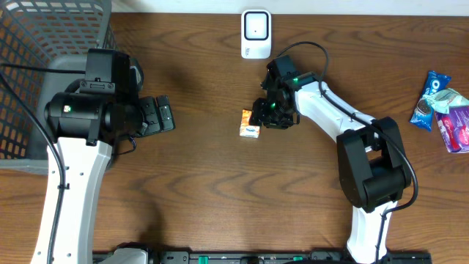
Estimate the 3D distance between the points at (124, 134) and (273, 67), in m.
0.384
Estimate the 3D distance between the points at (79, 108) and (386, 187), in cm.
45.3
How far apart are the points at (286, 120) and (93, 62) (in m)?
0.512
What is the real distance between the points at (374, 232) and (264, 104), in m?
0.392
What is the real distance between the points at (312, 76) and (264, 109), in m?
0.184
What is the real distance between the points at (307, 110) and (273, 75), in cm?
16.4
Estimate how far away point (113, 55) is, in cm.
48.0
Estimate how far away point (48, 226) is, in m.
0.386
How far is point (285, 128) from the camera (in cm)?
87.5
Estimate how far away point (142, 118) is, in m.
0.584
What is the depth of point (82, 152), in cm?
40.5
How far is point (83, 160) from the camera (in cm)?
40.3
